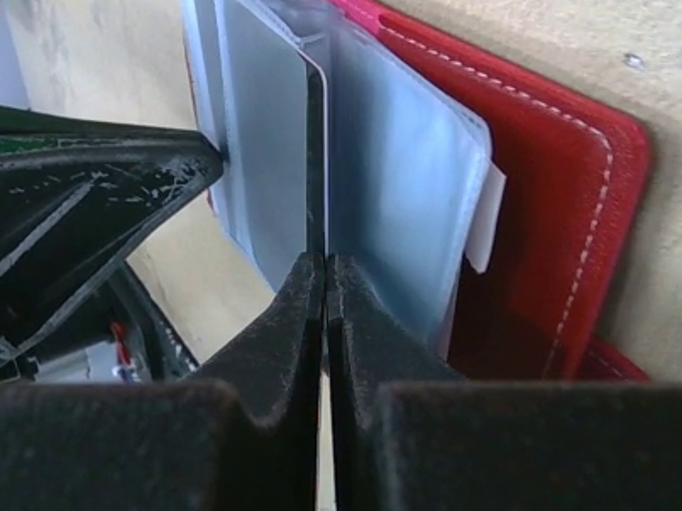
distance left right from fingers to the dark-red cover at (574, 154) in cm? 3.8 cm right, approximately.
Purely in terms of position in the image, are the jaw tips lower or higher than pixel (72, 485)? In the image, the jaw tips appear higher than pixel (72, 485).
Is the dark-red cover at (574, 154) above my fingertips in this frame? Yes.
